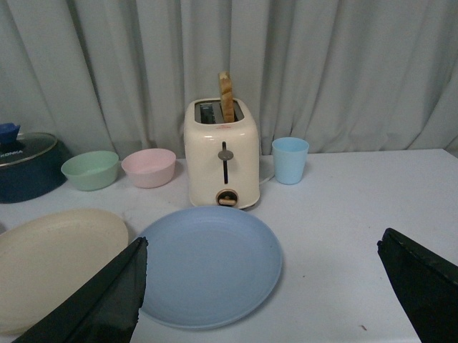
Q1. Is the measured width of the toaster seen at x=222, y=150 above 5 centimetres? Reply YES or NO.
A1. YES.

Q2. What should the robot do to move the blue plate seen at x=213, y=268 to where the beige plate seen at x=51, y=254 is? Give the distances along the camera's left/right, up/down and forward/back.
A2. Left 26.0 centimetres / up 1.1 centimetres / forward 3.3 centimetres.

Q3. Determine whether the toaster seen at x=222, y=150 is down or up from the blue plate seen at x=213, y=268 in the image.
A3. Up.

Q4. Seen from the wrist camera, is moving the beige plate seen at x=51, y=254 toward the toaster seen at x=222, y=150 a move to the right or to the left?
A4. Right.

